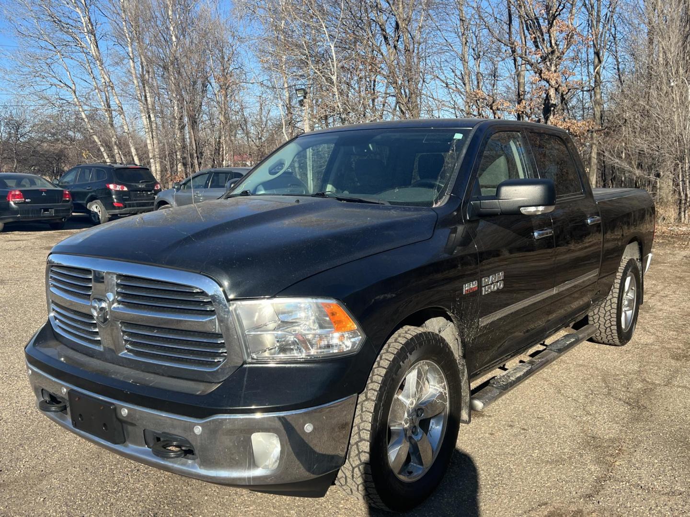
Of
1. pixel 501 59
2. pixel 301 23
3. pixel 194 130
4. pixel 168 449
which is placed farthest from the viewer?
pixel 194 130

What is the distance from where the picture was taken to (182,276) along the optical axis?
225 cm

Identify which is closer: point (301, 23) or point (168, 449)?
point (168, 449)

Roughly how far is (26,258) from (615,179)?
54.5 ft

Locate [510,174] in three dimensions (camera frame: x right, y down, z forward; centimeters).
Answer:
(108, -55, 375)

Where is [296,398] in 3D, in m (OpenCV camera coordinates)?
(-0.18, 0.52, 2.12)

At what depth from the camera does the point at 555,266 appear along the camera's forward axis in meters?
3.84

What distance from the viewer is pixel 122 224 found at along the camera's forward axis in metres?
2.92

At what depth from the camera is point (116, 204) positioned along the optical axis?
15.7 m

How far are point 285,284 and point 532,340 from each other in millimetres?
2246

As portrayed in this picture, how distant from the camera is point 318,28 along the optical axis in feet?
51.0

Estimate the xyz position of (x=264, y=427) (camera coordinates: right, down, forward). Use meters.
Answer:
(-0.30, 0.63, 2.11)

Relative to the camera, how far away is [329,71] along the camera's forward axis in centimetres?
1559

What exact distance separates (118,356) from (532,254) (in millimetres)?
2442

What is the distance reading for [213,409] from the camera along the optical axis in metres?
2.12

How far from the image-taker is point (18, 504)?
274cm

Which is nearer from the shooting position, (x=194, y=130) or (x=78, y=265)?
(x=78, y=265)

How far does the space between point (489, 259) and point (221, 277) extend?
1.61m

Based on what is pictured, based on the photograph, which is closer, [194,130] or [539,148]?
[539,148]

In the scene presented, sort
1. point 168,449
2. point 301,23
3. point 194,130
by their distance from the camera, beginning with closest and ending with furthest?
point 168,449
point 301,23
point 194,130

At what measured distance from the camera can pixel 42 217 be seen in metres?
14.4

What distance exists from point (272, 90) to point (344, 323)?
56.4 feet

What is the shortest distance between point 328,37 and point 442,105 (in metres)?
3.88
